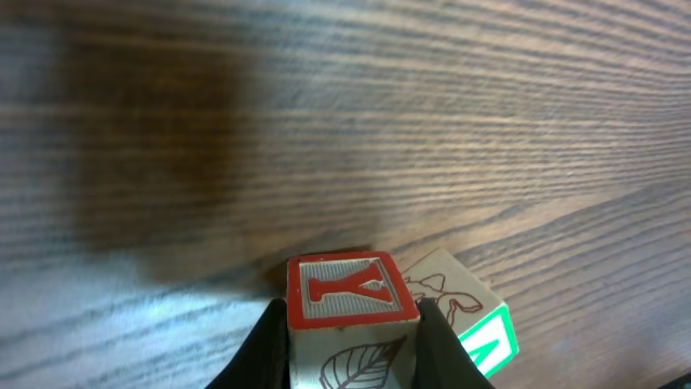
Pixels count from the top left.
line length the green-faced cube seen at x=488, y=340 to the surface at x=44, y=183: 11.7 cm
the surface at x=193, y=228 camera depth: 8.6 cm
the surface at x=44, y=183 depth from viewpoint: 7.0 cm
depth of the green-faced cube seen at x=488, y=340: 10.2 cm
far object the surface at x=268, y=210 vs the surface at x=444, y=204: the surface at x=444, y=204
